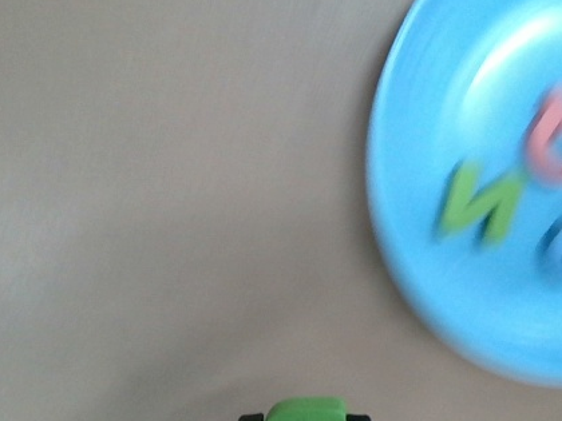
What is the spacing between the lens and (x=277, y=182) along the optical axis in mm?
226

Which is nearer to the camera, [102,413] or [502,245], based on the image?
[502,245]

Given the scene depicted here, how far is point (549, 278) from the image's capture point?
223 mm

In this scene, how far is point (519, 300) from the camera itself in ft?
0.735

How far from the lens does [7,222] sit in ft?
0.762

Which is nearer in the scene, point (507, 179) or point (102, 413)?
point (507, 179)

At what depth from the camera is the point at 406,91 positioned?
0.686 feet

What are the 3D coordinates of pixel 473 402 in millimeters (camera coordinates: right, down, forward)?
(94, 94, 238)

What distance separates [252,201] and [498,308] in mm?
121

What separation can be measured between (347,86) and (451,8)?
0.166 ft

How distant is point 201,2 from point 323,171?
8.3 cm

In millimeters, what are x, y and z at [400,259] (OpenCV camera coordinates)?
(48, 20, 201)

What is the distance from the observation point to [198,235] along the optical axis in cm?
23.0

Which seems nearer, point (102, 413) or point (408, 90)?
point (408, 90)

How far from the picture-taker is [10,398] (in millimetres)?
244

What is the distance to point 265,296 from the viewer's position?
23.3cm

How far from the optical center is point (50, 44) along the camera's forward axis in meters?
0.221

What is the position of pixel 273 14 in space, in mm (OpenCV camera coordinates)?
(-2, -79, 217)

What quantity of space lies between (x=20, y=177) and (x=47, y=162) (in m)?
0.013

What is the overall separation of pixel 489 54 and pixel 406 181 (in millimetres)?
62

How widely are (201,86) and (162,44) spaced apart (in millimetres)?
22
